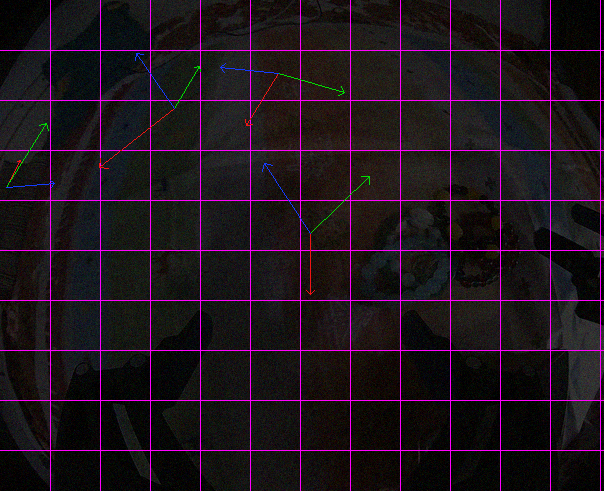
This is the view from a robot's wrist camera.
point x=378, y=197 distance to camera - 18.7 cm
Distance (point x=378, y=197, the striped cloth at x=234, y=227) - 12.2 cm
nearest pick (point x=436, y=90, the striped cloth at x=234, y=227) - The striped cloth at x=234, y=227
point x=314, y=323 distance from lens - 15.3 cm
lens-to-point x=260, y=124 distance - 22.1 cm
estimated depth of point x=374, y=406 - 13.5 cm
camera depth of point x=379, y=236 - 17.7 cm
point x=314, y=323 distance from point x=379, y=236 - 8.3 cm
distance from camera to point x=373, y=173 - 19.4 cm
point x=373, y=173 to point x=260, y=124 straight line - 13.1 cm
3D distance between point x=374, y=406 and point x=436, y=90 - 38.5 cm
